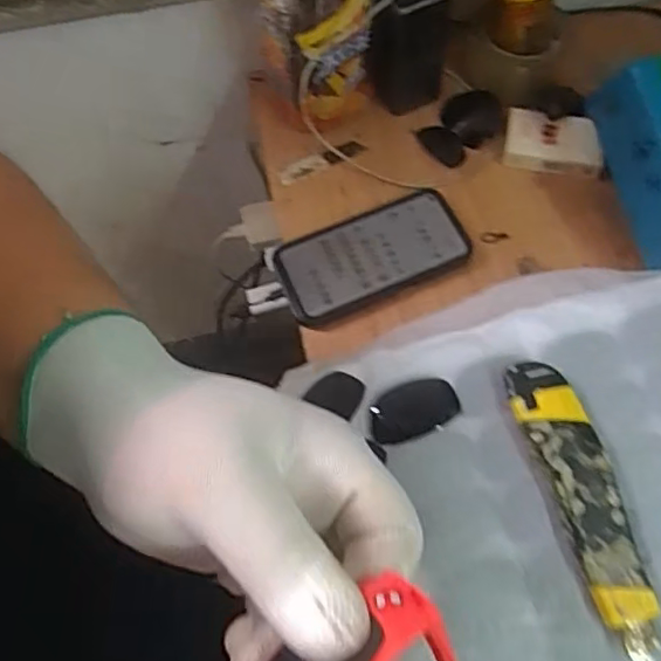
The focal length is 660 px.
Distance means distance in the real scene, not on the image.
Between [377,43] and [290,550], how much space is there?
0.485 metres

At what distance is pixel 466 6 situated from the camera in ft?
1.880

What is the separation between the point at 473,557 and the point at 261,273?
1.260 ft

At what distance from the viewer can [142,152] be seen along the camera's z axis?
768 mm

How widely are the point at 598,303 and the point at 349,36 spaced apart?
1.000 ft

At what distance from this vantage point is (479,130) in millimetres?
643

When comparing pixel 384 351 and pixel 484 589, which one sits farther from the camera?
pixel 384 351

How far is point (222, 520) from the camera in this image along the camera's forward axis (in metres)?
0.197

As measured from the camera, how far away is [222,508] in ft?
0.652

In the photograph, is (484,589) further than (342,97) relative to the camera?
No

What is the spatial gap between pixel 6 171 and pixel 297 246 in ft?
0.901

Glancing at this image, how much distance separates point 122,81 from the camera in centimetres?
64.5

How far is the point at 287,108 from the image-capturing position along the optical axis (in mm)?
624

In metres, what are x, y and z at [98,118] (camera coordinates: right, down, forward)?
(-0.243, -0.229, 0.696)

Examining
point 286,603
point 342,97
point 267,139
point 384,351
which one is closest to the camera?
point 286,603

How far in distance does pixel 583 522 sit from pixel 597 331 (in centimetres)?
12.2

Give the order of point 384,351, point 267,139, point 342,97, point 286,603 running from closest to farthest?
1. point 286,603
2. point 384,351
3. point 342,97
4. point 267,139

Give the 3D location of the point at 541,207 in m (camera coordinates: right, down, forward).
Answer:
(0.196, -0.117, 0.594)

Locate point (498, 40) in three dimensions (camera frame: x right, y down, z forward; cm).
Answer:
(16.1, -27.9, 59.5)

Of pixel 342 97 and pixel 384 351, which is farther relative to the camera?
pixel 342 97

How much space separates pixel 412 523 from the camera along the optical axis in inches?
8.87

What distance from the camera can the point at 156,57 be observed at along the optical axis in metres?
0.621

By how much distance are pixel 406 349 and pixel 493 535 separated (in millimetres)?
121
